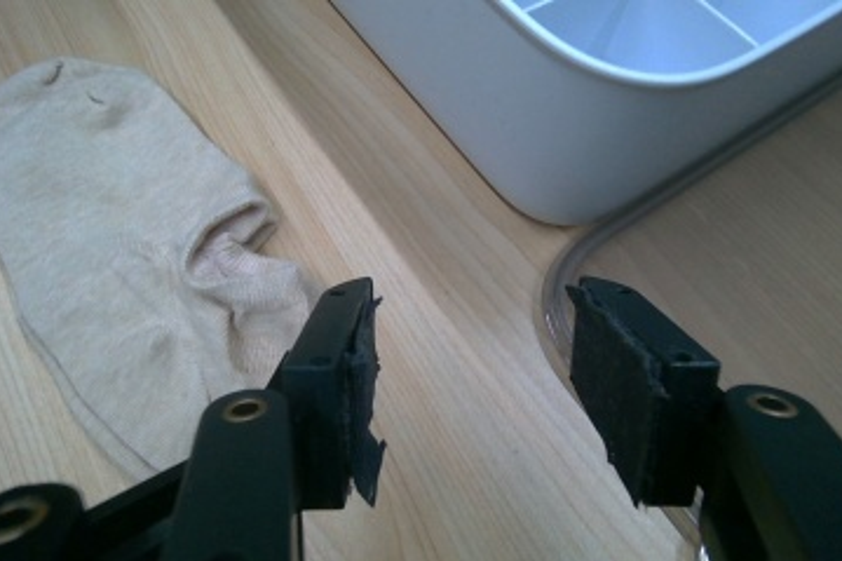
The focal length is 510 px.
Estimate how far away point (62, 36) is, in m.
0.22
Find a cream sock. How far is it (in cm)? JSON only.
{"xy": [125, 217], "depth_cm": 18.8}
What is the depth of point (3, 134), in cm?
20.1
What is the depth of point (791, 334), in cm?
18.1
